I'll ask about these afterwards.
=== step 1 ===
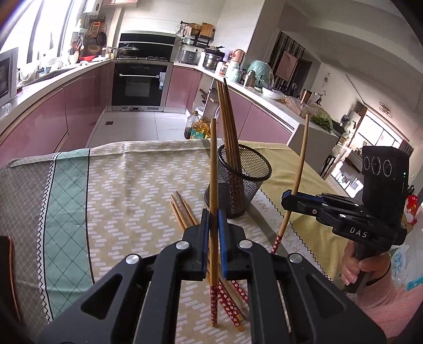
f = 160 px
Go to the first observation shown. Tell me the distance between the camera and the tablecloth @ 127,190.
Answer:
0.8 feet.
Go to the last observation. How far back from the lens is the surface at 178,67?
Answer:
6.2 feet.
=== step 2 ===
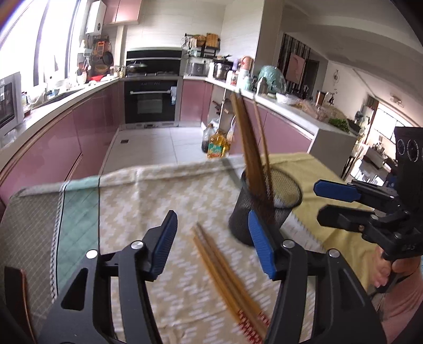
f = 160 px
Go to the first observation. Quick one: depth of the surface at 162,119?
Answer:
6.9 feet.
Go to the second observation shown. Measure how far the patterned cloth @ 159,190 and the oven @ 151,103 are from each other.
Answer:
7.0 feet.
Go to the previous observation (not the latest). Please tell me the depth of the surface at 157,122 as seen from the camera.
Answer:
6.6 feet.
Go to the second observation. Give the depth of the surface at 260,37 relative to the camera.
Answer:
4.2 feet.
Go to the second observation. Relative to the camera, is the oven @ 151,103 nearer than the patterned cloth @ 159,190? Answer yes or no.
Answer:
No.
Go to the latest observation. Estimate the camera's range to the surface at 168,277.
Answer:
0.6 feet.
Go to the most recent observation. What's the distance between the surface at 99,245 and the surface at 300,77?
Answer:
14.0 feet.
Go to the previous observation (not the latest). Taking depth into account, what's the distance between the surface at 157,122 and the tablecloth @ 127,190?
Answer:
6.5 feet.
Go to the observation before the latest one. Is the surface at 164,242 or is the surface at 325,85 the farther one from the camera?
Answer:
The surface at 325,85.
